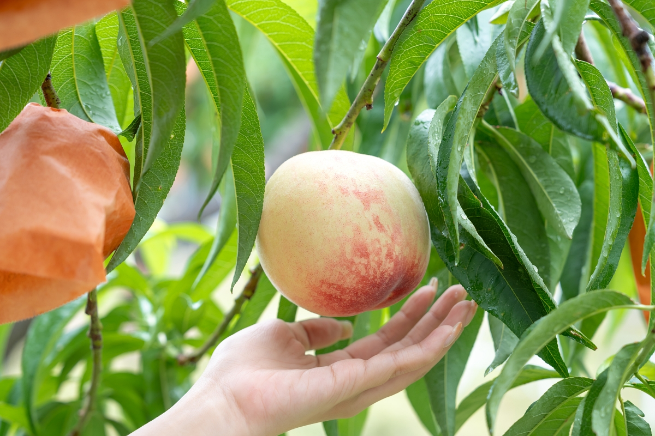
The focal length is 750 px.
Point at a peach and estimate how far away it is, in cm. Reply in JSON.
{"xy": [341, 233], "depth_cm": 37.5}
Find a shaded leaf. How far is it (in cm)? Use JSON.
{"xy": [249, 182], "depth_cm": 39.2}
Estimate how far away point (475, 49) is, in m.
0.475
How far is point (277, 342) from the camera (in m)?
0.472
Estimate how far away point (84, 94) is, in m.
0.435
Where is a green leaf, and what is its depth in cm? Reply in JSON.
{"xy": [459, 140], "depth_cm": 35.3}
